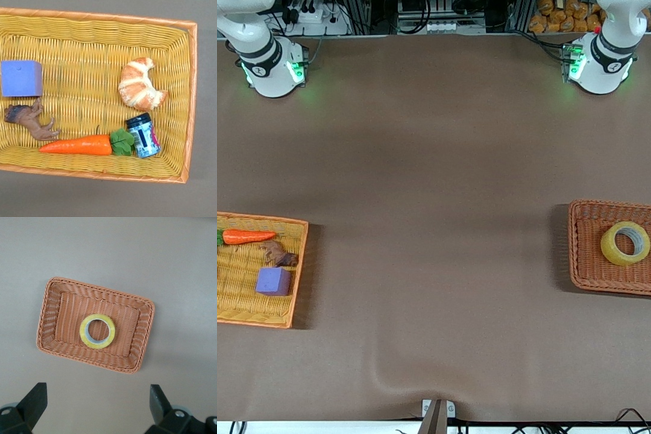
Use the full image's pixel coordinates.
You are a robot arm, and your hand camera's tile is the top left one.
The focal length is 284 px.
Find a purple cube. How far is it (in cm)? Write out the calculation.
Pixel: (21, 78)
Edge pixels: (1, 78), (41, 78)
Size in the image = 41 - 1 = 40 px
Physical size ≈ 7.1 cm
Depth = focal length × physical size / size in the image = 284 × 7.1 / 40 = 50.4 cm
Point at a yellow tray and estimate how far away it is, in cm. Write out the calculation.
Pixel: (192, 97)
Edge pixels: (75, 177), (85, 12)
Size in the image = √((85 - 75)² + (177 - 12)²) = 165 px
Physical size ≈ 28.9 cm
Depth = focal length × physical size / size in the image = 284 × 28.9 / 165 = 49.7 cm
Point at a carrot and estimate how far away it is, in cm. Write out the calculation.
Pixel: (77, 145)
Edge pixels: (44, 145), (110, 145)
Size in the image = 110 - 44 = 66 px
Physical size ≈ 13.0 cm
Depth = focal length × physical size / size in the image = 284 × 13.0 / 66 = 55.9 cm
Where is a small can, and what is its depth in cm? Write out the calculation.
Pixel: (144, 136)
Edge pixels: (136, 116), (150, 156)
Size in the image = √((150 - 136)² + (156 - 116)²) = 42 px
Physical size ≈ 7.9 cm
Depth = focal length × physical size / size in the image = 284 × 7.9 / 42 = 53.4 cm
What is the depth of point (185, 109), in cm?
51.4
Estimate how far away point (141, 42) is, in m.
0.531
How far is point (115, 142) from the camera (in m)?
0.543
